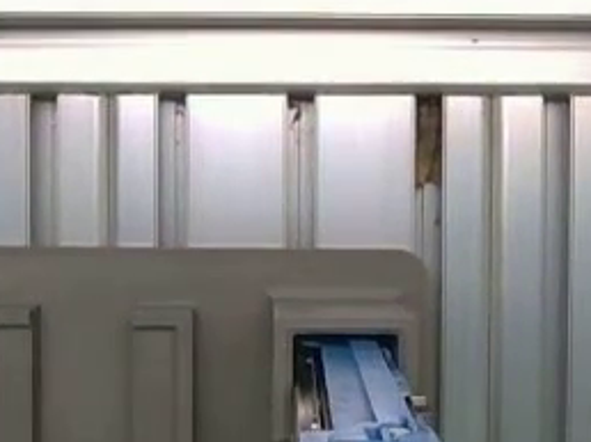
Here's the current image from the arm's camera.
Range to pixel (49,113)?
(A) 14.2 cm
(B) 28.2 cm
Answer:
(B) 28.2 cm
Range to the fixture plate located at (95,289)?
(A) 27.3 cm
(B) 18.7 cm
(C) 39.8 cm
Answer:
(A) 27.3 cm
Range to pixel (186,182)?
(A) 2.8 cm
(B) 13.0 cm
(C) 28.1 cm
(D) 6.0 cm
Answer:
(C) 28.1 cm
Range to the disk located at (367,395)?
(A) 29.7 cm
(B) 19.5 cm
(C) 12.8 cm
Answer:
(B) 19.5 cm
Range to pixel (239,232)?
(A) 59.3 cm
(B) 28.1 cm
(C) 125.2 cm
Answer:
(B) 28.1 cm
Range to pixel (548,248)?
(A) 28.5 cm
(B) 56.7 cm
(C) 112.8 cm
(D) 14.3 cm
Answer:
(A) 28.5 cm
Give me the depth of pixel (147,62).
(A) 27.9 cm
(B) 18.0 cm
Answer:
(A) 27.9 cm
